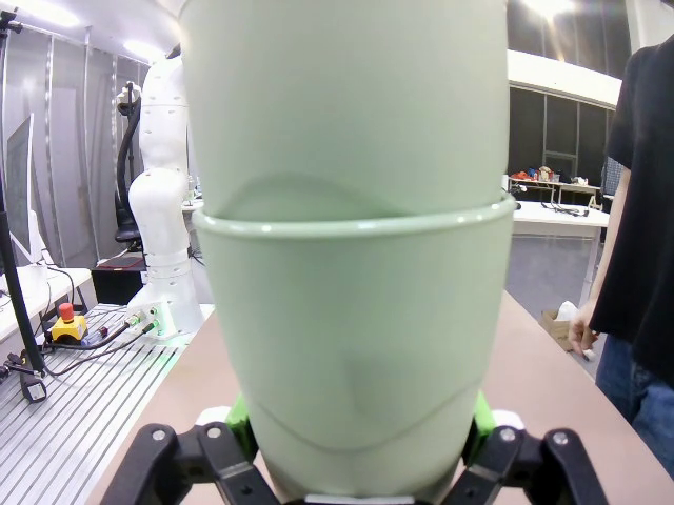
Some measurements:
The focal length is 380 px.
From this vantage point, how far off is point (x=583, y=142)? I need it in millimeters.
Looks like 5008 mm.
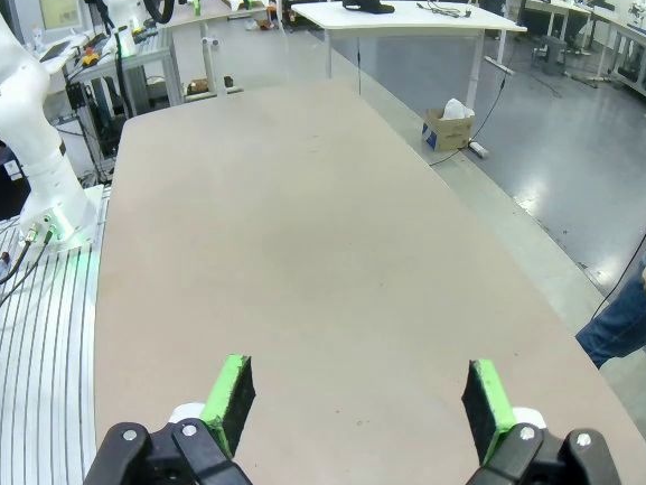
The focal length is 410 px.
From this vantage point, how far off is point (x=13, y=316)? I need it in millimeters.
Looks like 670 mm.
